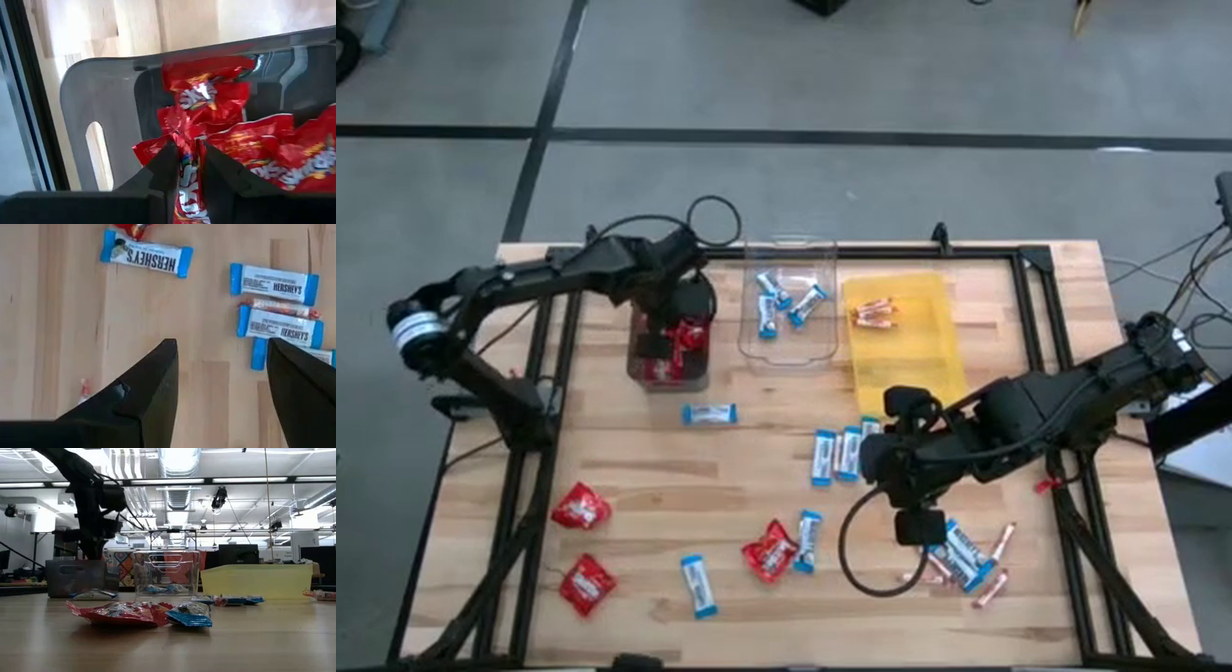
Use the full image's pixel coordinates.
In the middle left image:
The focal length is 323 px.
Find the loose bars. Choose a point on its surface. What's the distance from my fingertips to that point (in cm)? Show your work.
Where the fingertips would meet: at (231, 355), depth ≈ 10.9 cm
Loose bars: at (274, 282), depth ≈ 34.3 cm
Forward = object depth − fingertip depth = 34.3 − 10.9 = 23.4 cm
Right of the fingertips ≈ 6.8 cm
Down from the fingertips ≈ -3.8 cm
Distance = √(forward² + right² + down²) = √(23.4² + 6.8² + (-3.8)²) = 24.7 cm
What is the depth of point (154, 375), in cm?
7.7
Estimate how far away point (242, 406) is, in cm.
33.9
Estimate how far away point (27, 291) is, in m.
0.336
